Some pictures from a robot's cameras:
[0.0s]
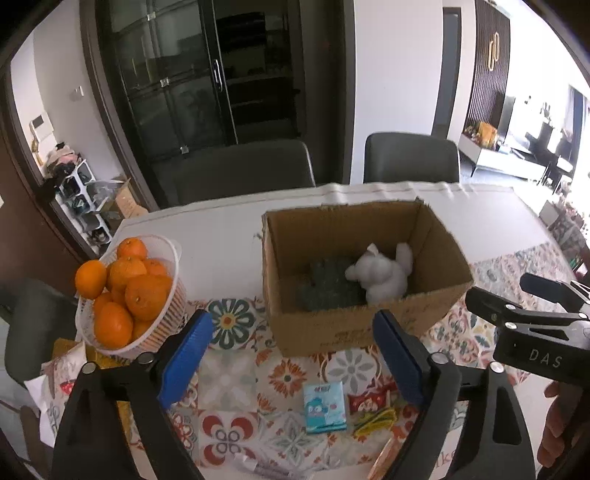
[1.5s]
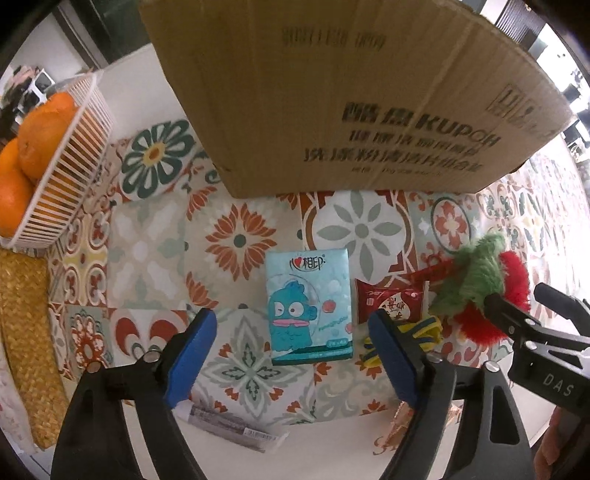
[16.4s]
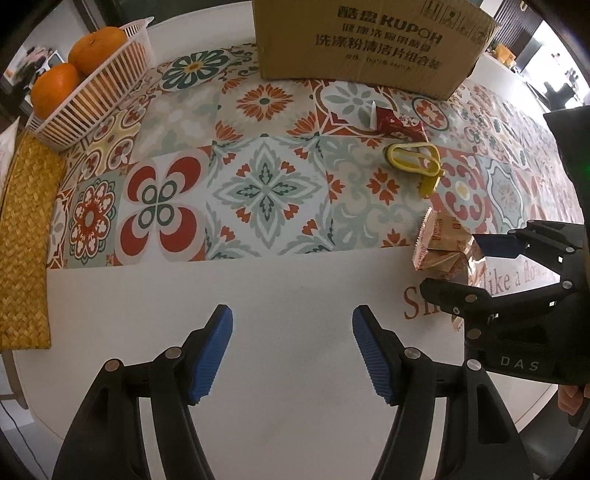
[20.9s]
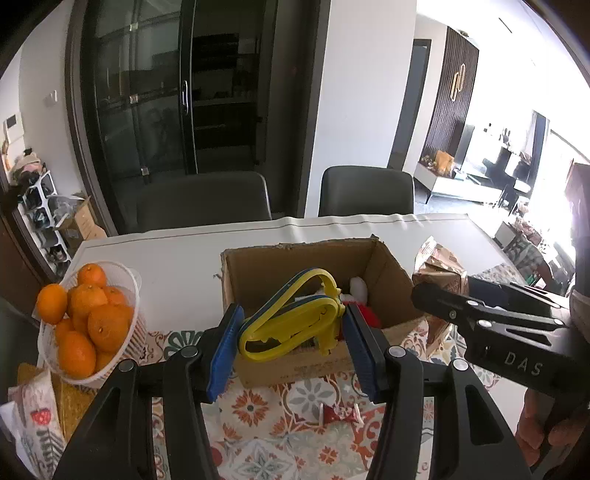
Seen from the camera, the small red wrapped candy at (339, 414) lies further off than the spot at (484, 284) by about 12.9 cm.
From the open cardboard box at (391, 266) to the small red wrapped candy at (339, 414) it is 23.1 cm.
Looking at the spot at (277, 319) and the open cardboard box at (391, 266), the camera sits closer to the spot at (277, 319).
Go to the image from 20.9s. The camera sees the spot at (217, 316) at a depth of 38.4 cm.
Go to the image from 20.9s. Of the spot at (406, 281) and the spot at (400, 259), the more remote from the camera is the spot at (400, 259).
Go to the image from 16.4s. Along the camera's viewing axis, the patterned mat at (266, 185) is 16.7 cm out.
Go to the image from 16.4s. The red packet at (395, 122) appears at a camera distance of 16.2 cm.
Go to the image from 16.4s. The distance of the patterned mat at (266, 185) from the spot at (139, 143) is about 15.1 cm.
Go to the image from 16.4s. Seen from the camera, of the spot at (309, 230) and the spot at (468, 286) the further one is the spot at (309, 230).
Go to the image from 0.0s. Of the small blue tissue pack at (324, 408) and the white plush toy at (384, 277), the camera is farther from the white plush toy.
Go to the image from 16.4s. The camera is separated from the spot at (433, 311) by 15.1 cm.
